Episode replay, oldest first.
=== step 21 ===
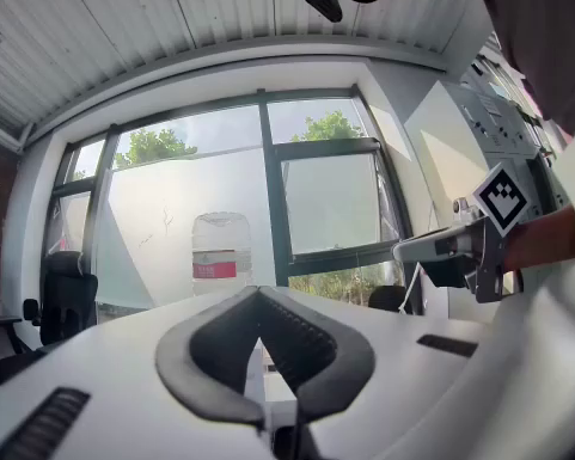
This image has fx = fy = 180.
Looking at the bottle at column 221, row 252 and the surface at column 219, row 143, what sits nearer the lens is the bottle at column 221, row 252.
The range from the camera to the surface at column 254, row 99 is 1.34 m.
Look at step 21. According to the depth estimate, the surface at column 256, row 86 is 1.26 m from the camera.
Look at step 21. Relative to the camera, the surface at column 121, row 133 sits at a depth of 1.26 m.
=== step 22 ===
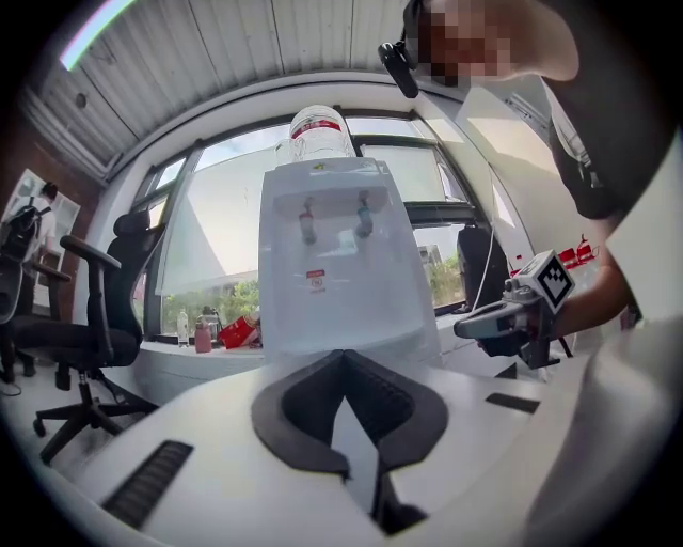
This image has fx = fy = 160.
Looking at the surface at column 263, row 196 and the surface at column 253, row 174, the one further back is the surface at column 253, row 174.
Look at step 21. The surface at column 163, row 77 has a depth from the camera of 0.98 m.
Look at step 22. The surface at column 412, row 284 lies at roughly 0.28 m from the camera.
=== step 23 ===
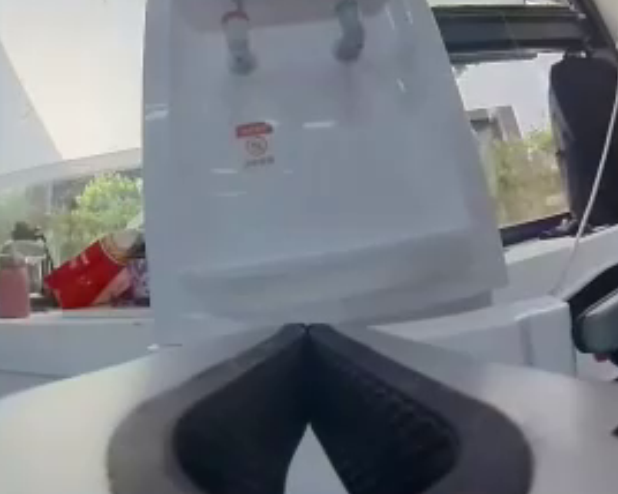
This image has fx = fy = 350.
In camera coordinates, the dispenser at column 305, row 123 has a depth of 0.30 m.
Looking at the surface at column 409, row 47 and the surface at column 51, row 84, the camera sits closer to the surface at column 409, row 47.
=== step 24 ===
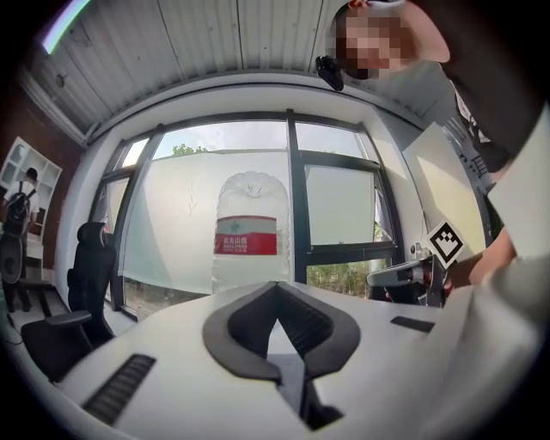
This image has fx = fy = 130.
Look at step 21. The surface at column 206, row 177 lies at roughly 1.25 m from the camera.
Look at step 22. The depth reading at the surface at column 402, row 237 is 0.30 m.
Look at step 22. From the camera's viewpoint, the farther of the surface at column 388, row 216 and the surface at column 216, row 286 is the surface at column 216, row 286.
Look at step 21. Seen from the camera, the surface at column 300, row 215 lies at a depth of 1.27 m.
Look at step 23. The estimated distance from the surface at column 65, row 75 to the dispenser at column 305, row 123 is 1.09 m.
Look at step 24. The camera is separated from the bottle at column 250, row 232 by 0.32 m.
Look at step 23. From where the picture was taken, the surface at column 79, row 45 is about 0.90 m away.
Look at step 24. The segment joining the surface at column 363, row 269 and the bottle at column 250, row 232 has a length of 1.10 m.
